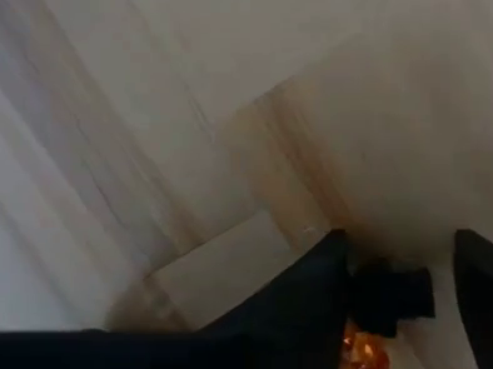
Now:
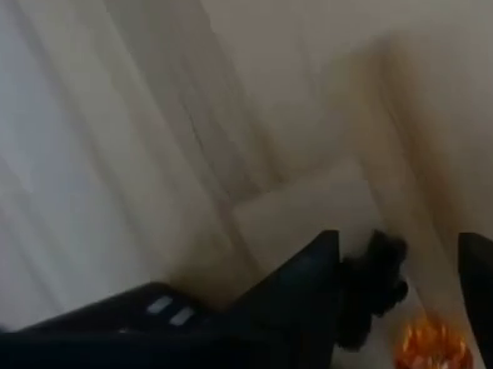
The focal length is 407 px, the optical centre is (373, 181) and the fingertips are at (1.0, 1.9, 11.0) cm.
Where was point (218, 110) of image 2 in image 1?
[126, 178]
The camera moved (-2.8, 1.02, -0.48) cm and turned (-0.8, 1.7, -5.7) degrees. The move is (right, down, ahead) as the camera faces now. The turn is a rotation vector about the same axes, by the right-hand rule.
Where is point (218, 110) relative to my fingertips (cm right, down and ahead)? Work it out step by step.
In image 1: (126, 178)
Lens distortion: small
With the camera's turn undone = (126, 178) rotated by (0.8, -1.7, 5.7) degrees = (111, 147)
Parallax in x = 111 - 218 = -107 px
Pixels from centre = 111 - 373 = -262 px
Depth = (focal length * move right - pixels from centre * move ahead) / parallax = (407 * (-2.8) - (-262) * (-0.48)) / (-107) = (-1139.6 - 125.76) / (-107) = -1265.36 / (-107) = 11.8 cm
Right of the camera = (x - centre x) * depth / focal length = (218 - 373) * 11.8 / 407 = -4.5 cm
Down from the camera = (y - centre y) * depth / focal length = (110 - 181) * 11.8 / 407 = -2.1 cm
From the fingertips = (right, down, depth) - fingertips = (-4.5, -2.1, 11.8) - (1.0, 1.9, 11.0) = (-5.5, -4.0, 0.8) cm
Between the fingers? no
